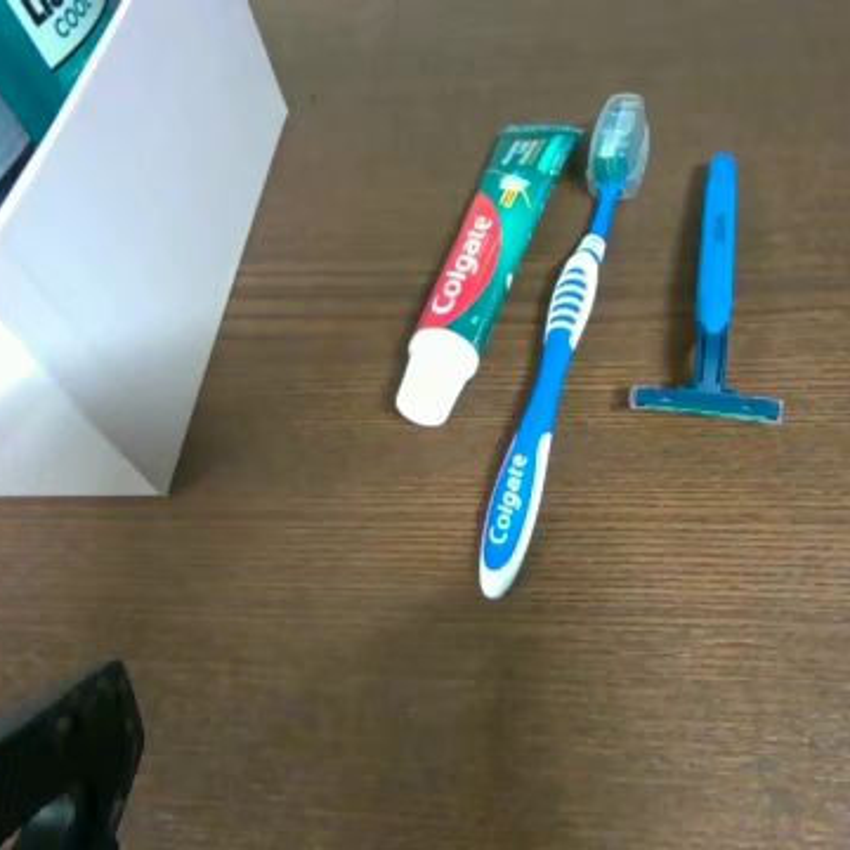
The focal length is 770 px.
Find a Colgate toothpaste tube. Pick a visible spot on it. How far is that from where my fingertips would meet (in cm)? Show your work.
Where the fingertips would meet: at (503, 703), depth ≈ 9.5 cm
Colgate toothpaste tube: at (530, 154), depth ≈ 28.5 cm
Ahead = object depth - fingertip depth = 28.5 - 9.5 = 19.0 cm
Right of the fingertips ≈ 0.9 cm
Down from the fingertips ≈ -13.4 cm
Total distance = sqrt(ahead^2 + right^2 + down^2) = sqrt(19.0^2 + 0.9^2 + (-13.4)^2) = 23.3 cm
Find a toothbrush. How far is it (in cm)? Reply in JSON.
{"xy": [619, 138], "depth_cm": 27.1}
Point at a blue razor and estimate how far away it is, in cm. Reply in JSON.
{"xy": [704, 400], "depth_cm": 22.4}
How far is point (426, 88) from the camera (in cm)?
33.7
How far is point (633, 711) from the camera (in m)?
0.185
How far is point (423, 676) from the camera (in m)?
0.195
